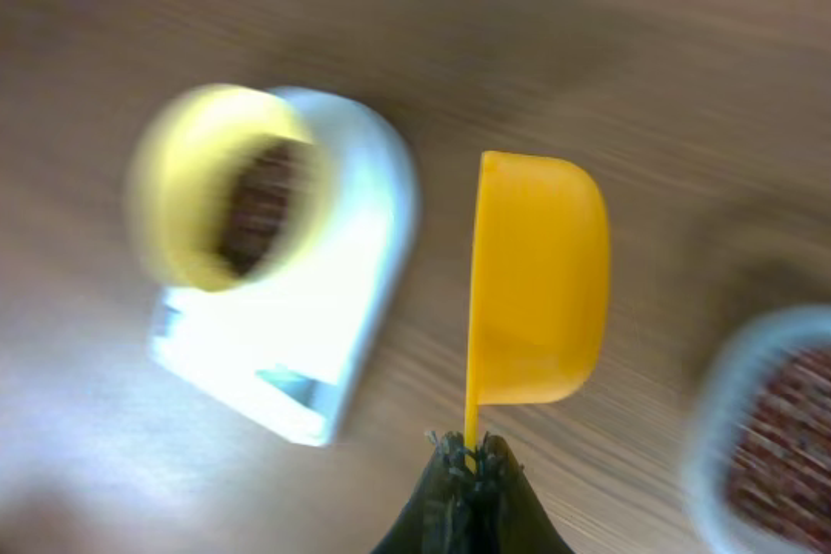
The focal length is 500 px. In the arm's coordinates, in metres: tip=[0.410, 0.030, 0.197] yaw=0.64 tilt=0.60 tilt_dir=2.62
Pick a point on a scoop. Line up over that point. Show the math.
Scoop: at (540, 256)
Spot straight below the gripper: (575, 376)
Offset right in the image ≈ 0.011 m (as if seen from straight overhead; perspective puts the point's pixel left of the landing spot)
Offset up in the image ≈ 0.039 m
Image right, in the arm's axes = (cos(yaw), sin(yaw)) = (cos(0.64), sin(0.64)) = (0.802, 0.597)
Image up, in the arm's axes = (-sin(yaw), cos(yaw)) = (-0.597, 0.802)
Move = offset right × image right + offset up × image up = 0.011 × (0.802, 0.597) + 0.039 × (-0.597, 0.802) = (-0.014, 0.038) m
New position = tip + move = (0.410, 0.030) + (-0.014, 0.038) = (0.396, 0.068) m
Length of the move = √((-0.014)² + 0.038²) = 0.040 m
Already lined up (within 0.02 m)? 0.040 ≥ 0.02, so no
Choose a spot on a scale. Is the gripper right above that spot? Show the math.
Scale: at (263, 340)
Spot straight below the gripper: (575, 376)
Offset right in the image ≈ -0.206 m
Offset up in the image ≈ 0.019 m
Image right, in the arm's axes = (cos(yaw), sin(yaw)) = (cos(0.64), sin(0.64)) = (0.802, 0.597)
Image up, in the arm's axes = (-sin(yaw), cos(yaw)) = (-0.597, 0.802)
Move = offset right × image right + offset up × image up = -0.206 × (0.802, 0.597) + 0.019 × (-0.597, 0.802) = (-0.177, -0.108) m
New position = tip + move = (0.410, 0.030) + (-0.177, -0.108) = (0.233, -0.078) m
Length of the move = √((-0.177)² + (-0.108)²) = 0.207 m
Lined up (within 0.02 m)? 0.207 ≥ 0.02, so no
